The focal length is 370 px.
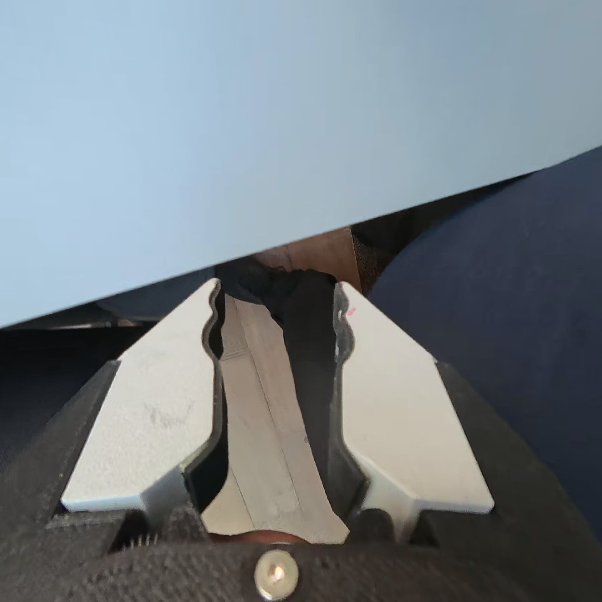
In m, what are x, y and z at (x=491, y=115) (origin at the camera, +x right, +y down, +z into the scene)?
(0.082, -0.080, 0.168)

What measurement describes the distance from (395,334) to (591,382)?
0.233 ft

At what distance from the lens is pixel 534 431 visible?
0.416ft

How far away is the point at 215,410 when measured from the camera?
0.077 metres

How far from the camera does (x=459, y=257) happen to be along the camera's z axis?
174 mm

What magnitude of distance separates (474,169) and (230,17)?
4.66 inches

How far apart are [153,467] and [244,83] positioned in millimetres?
138

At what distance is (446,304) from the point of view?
168 mm

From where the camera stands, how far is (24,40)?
0.124m

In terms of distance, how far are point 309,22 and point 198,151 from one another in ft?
0.206

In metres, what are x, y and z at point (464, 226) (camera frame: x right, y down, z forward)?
(0.077, -0.035, 0.181)

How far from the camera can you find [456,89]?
16.2 centimetres

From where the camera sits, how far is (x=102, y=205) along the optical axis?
14.3 centimetres

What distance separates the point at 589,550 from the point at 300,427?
1.088 m

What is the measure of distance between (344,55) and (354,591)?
0.551 ft

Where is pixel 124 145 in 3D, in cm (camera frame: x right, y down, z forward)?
(-6.8, -5.9, 13.9)

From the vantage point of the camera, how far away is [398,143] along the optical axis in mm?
163

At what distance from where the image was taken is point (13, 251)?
0.140m
